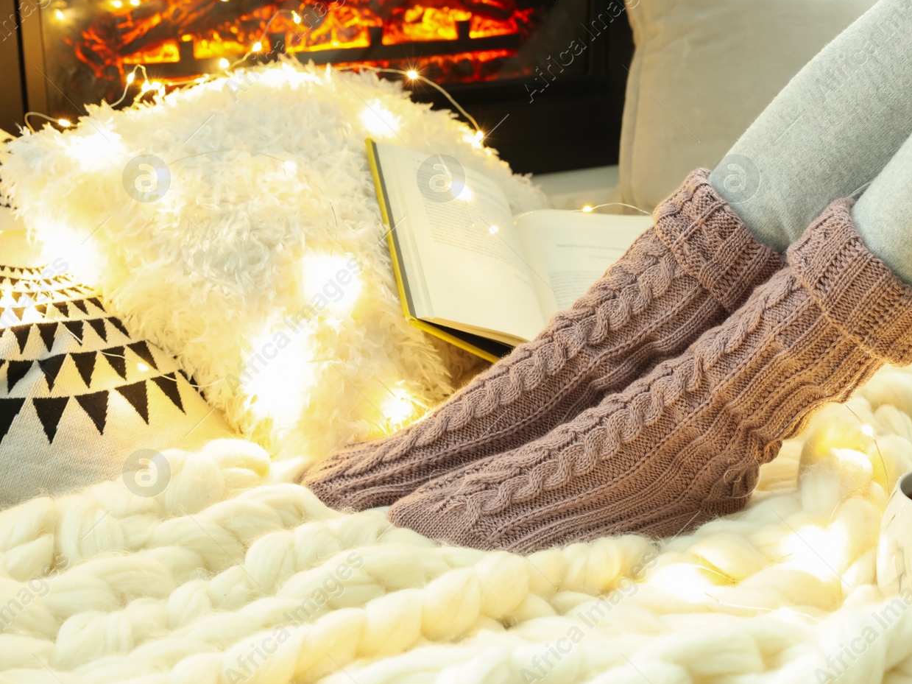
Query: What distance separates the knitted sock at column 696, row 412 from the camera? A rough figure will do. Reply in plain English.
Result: Roughly 90 cm.
